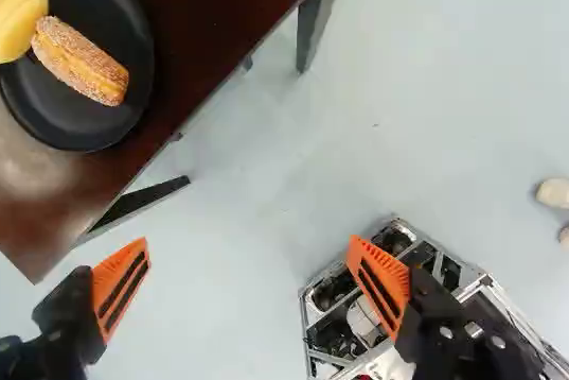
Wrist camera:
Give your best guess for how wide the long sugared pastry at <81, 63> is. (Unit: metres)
0.061
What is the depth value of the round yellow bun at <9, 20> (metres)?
0.314
